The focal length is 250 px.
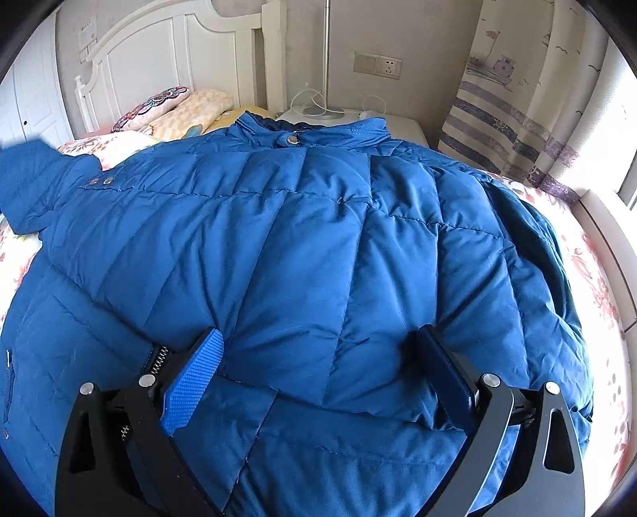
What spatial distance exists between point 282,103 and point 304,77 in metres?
0.144

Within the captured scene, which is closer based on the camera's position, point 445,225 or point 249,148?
point 445,225

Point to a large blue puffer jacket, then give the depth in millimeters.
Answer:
[311, 247], 130 millimeters

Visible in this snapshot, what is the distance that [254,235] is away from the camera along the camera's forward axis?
0.139m

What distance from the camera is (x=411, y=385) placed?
0.308 feet

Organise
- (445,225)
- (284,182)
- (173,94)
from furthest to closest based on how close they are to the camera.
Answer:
(173,94) > (284,182) > (445,225)

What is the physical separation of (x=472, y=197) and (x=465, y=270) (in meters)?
0.069

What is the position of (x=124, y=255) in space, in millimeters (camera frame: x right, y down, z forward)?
(-140, -6, 136)

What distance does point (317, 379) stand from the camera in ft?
0.321

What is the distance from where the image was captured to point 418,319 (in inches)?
4.39

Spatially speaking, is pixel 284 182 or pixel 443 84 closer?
pixel 284 182

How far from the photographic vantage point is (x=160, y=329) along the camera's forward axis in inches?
4.36

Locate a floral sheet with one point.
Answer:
(597, 278)

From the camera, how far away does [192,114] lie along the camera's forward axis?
0.669 m

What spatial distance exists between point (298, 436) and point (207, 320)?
0.235 feet

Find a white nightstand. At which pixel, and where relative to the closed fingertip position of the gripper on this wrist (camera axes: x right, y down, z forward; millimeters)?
(402, 123), offset (300, -542, 622)

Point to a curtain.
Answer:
(518, 100)

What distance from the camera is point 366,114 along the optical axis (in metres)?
0.733

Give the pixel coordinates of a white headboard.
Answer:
(159, 56)

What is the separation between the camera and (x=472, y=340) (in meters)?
0.101

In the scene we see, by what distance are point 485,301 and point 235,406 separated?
5.31 inches

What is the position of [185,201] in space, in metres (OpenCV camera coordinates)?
(-0.100, -0.047, 0.161)
